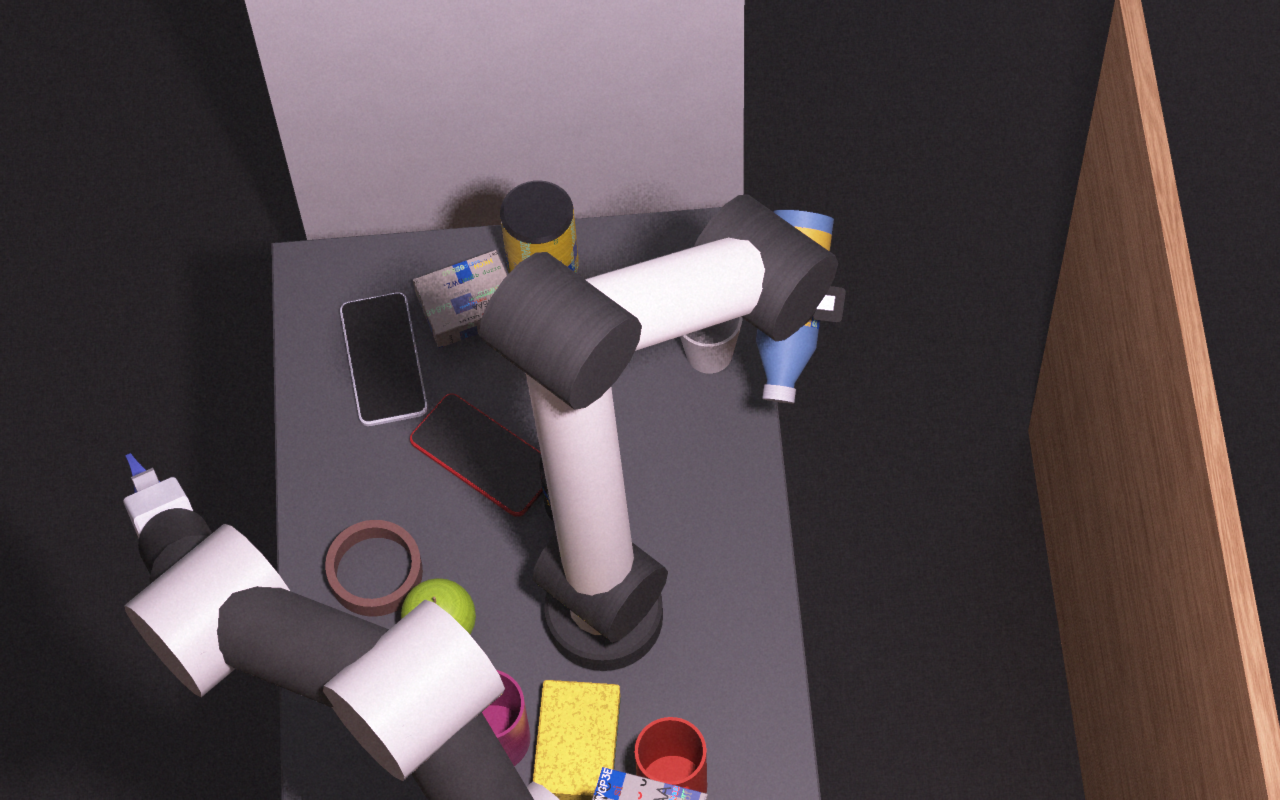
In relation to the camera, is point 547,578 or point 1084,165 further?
point 1084,165

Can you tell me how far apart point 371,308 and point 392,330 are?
0.113 ft

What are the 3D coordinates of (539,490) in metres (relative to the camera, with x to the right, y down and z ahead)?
(-0.100, 0.090, 2.822)

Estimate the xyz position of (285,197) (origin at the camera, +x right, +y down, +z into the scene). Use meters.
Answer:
(-0.462, -0.264, 3.711)

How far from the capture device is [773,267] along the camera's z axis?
2336 mm

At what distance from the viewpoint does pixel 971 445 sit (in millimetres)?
3515

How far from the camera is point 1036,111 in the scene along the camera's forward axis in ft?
12.262

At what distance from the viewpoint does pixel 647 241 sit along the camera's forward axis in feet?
9.710

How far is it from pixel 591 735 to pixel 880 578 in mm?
835

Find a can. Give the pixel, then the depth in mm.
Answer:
[539, 224], 2845 mm

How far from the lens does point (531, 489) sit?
9.260 feet

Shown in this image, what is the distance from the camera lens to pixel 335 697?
2.300 metres

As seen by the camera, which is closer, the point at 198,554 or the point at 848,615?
the point at 198,554

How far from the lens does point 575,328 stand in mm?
2180

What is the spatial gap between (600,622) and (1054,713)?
0.899 m

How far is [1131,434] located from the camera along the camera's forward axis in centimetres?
281.5

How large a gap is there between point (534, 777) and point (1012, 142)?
1388 mm

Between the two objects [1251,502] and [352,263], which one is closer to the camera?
[352,263]

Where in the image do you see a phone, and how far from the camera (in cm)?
(383, 359), 289.5 cm
